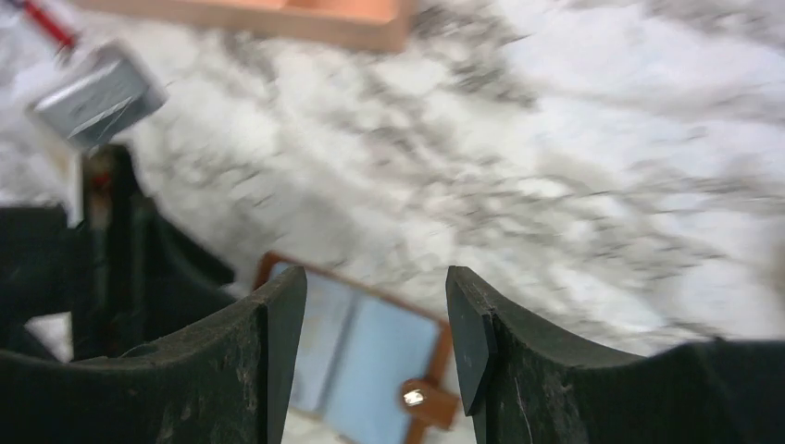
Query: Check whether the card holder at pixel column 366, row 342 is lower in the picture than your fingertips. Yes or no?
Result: yes
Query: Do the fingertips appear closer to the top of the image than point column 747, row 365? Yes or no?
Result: yes
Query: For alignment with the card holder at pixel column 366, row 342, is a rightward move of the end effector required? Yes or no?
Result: no
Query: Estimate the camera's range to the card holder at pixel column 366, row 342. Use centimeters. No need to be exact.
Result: 28 cm
